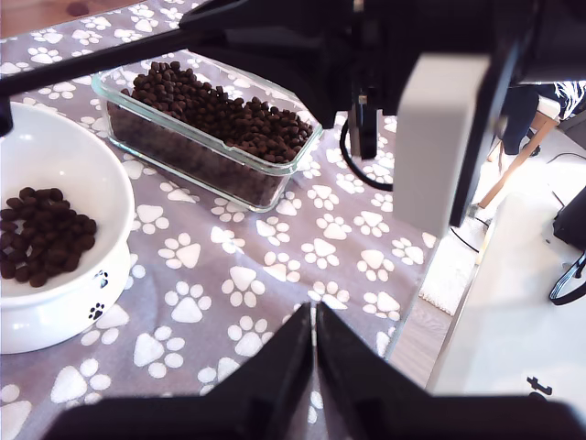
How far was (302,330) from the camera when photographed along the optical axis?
0.109 meters

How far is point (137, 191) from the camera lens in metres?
0.345

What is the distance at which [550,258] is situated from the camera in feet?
1.409

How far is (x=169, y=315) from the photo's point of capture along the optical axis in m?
0.282

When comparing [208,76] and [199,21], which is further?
[208,76]

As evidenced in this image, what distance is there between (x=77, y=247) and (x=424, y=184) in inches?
8.44

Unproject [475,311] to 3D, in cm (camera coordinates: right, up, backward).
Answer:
(15.0, -7.3, -35.5)

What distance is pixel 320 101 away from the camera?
7.90 inches

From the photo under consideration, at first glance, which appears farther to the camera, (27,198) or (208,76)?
(208,76)

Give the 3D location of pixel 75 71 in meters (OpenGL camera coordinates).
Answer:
(-0.110, 0.075, -0.204)

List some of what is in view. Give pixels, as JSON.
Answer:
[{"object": "food bowl", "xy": [55, 302]}]

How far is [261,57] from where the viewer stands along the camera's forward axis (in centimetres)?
20.0

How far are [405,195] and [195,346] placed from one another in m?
0.190

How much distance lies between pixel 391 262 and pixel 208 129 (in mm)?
200

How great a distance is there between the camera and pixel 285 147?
0.362m

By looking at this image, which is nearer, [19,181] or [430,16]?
[430,16]

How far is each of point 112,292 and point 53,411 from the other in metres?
0.075

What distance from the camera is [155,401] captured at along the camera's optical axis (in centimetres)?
5.8
